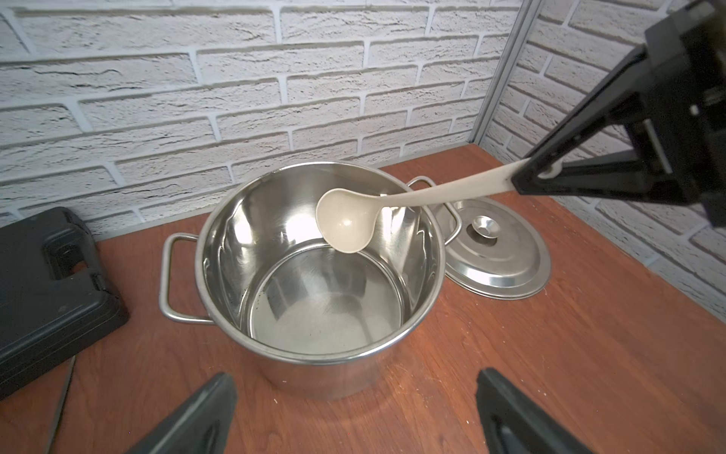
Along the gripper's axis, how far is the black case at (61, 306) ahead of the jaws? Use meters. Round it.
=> 0.18 m
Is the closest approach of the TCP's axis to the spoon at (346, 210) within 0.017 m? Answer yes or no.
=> no
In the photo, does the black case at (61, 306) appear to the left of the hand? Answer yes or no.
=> yes
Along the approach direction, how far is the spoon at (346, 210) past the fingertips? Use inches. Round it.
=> 10 in
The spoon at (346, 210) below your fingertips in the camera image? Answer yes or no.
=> no
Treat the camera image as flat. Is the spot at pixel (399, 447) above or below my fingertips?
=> below
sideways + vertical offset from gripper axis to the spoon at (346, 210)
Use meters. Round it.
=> left: 0.01 m; down: 0.04 m
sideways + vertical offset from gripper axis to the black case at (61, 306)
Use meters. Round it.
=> left: 0.36 m; down: 0.13 m
